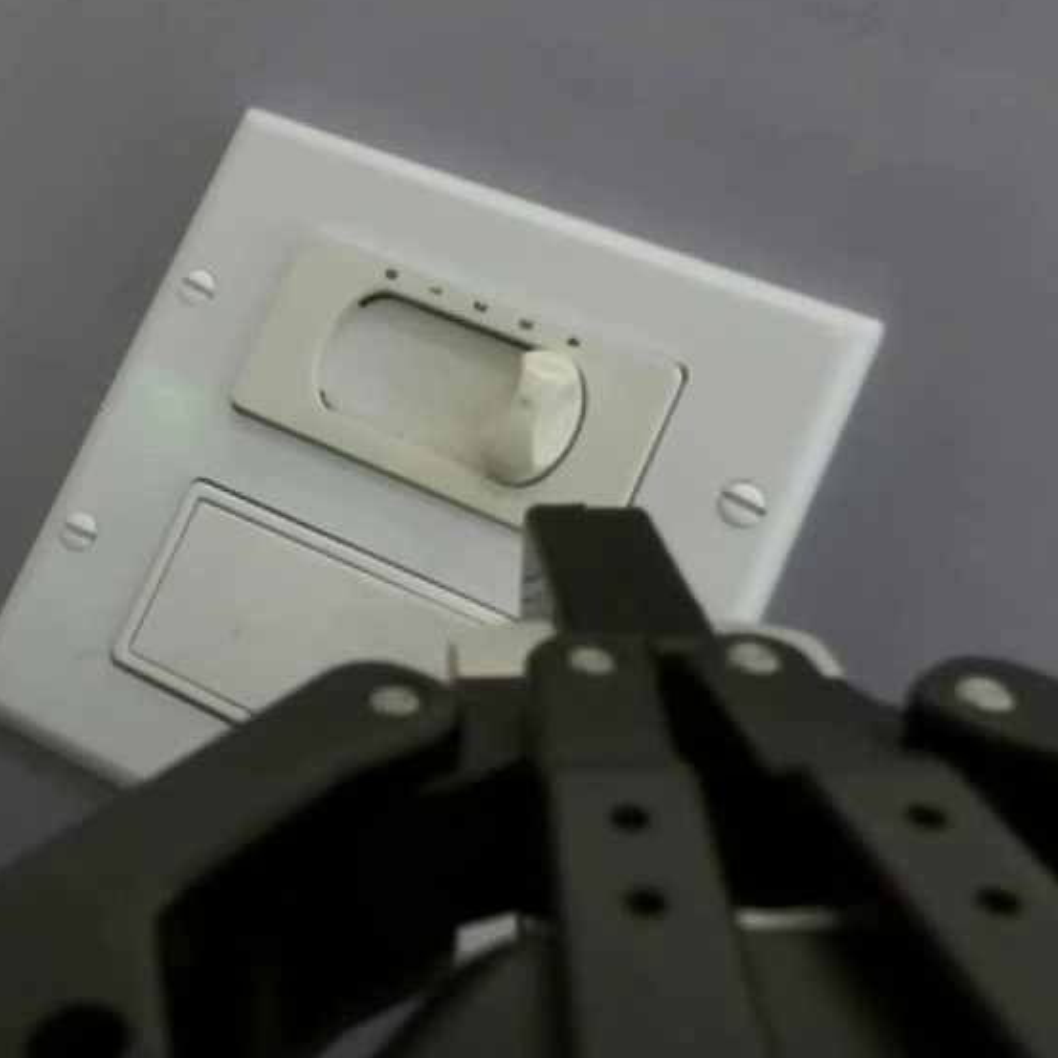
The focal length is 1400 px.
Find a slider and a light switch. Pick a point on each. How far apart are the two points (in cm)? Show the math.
Slider: pixel (534, 416), depth ≈ 20.9 cm
Light switch: pixel (368, 509), depth ≈ 21.9 cm
Difference in the image plane ≈ 2.8 cm
Depth difference = 21.9 − 20.9 = 1.0 cm
Total distance = √(difference in the image plane² + depth difference²) = √(2.8² + 1.0²) = 3.0 cm
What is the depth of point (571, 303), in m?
0.22
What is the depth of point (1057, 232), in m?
0.21
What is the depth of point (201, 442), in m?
0.23
